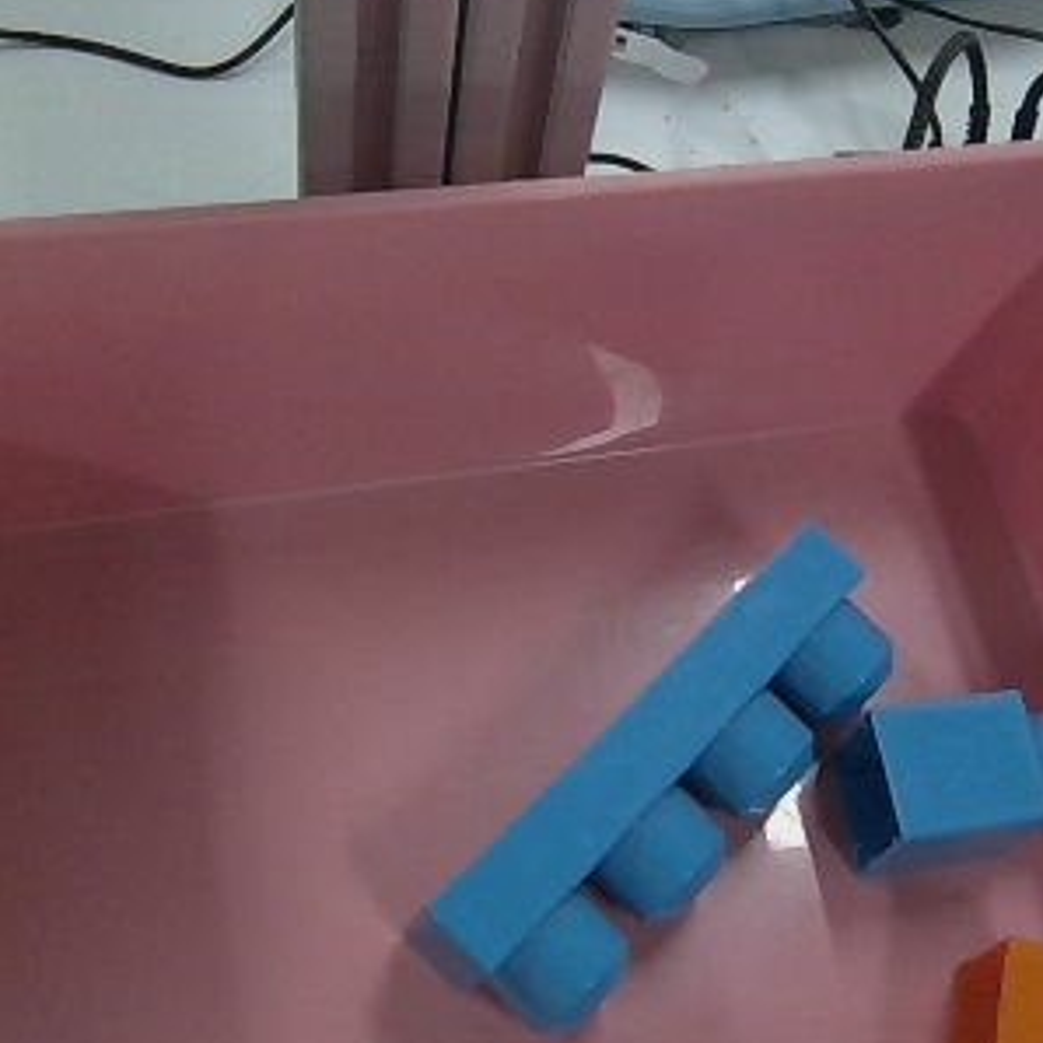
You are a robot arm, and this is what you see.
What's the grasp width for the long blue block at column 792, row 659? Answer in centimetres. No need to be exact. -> approximately 3 centimetres
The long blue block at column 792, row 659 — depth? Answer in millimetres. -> approximately 374 millimetres
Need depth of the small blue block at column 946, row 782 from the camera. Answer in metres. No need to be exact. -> approximately 0.36 metres
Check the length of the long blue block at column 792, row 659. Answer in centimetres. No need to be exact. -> approximately 12 centimetres
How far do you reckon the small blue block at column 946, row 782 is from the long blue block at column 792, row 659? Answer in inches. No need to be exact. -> approximately 2 inches
